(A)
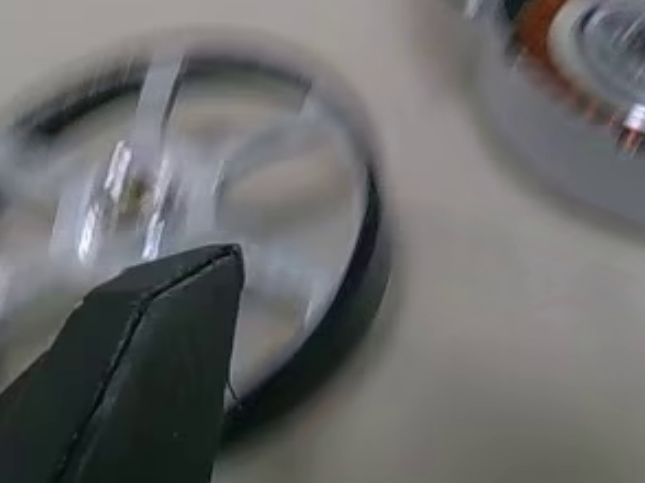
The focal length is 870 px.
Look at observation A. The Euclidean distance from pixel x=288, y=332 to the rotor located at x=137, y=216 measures 0.035 m.
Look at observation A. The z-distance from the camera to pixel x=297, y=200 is 0.165 m.
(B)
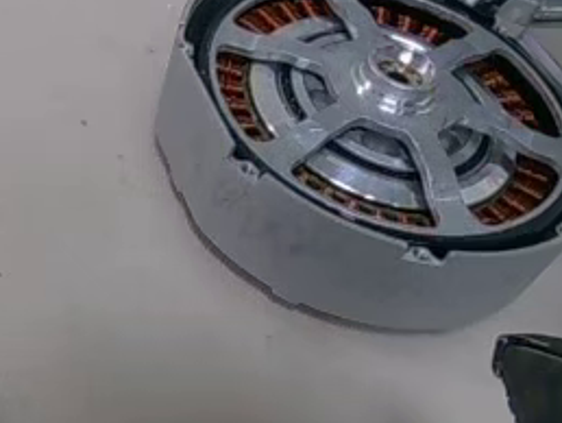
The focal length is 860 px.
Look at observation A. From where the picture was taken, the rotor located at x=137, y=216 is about 0.156 m away.
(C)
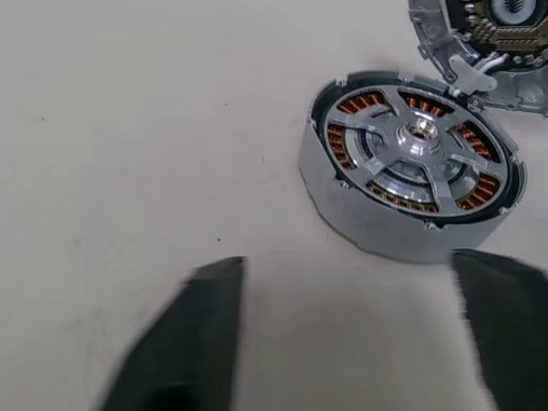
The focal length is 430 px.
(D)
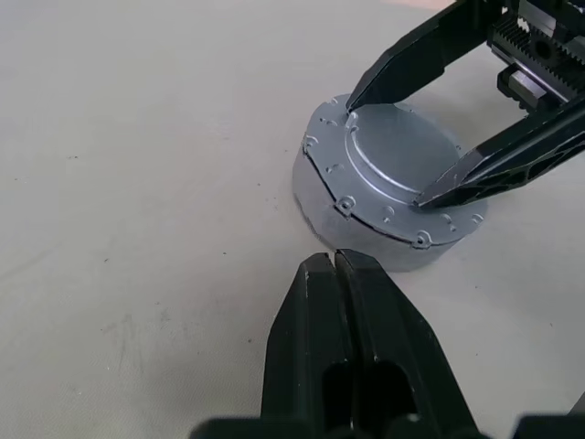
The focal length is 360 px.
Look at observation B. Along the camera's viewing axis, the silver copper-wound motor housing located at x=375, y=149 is 0.168 m out.
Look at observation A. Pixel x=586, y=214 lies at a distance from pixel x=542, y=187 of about 0.012 m.
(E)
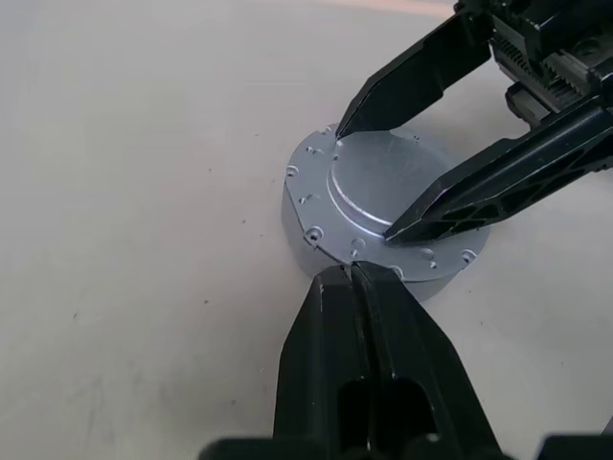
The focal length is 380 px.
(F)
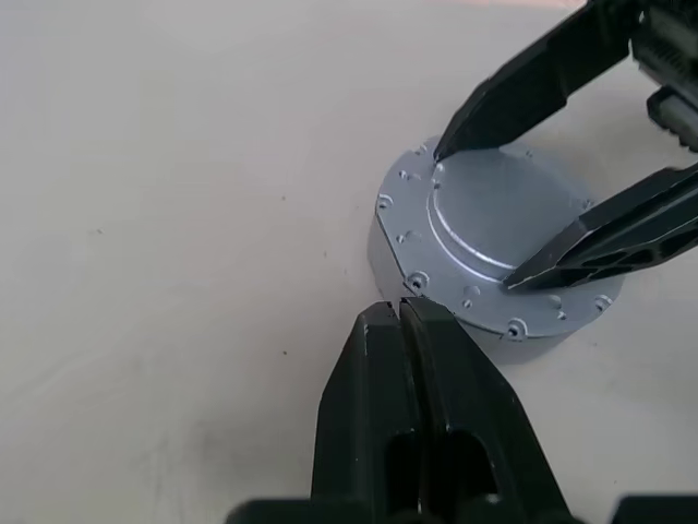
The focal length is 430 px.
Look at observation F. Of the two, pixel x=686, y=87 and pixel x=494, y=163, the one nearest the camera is pixel x=686, y=87.
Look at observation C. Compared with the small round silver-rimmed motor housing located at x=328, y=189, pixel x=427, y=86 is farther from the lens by 0.029 m.
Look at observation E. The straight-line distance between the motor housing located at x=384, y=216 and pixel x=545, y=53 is 0.073 m.
